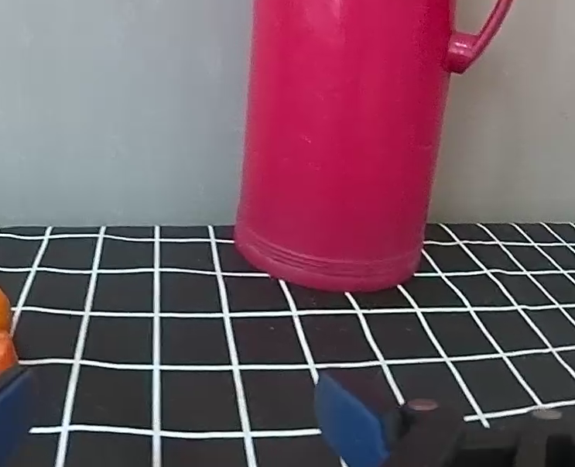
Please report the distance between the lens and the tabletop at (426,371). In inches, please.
11.5 inches
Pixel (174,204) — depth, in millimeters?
441 millimeters
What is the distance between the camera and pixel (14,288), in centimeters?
31.3 centimeters
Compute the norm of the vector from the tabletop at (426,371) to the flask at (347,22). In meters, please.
0.191 meters
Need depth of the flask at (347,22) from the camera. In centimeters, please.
30.7 centimeters
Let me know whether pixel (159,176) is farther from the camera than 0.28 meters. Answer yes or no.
yes
